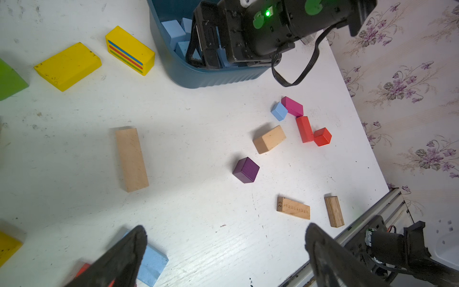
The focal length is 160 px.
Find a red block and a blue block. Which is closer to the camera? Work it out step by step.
Red block: at (322, 135), depth ~ 39.5 cm
Blue block: at (176, 35), depth ~ 26.5 cm
Comparison: 26.5 < 39.5
Closer to the camera: blue block
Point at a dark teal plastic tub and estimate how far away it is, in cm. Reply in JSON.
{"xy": [190, 77], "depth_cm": 24.3}
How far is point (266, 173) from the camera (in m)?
0.317
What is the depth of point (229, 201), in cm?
26.6
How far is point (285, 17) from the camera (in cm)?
15.8
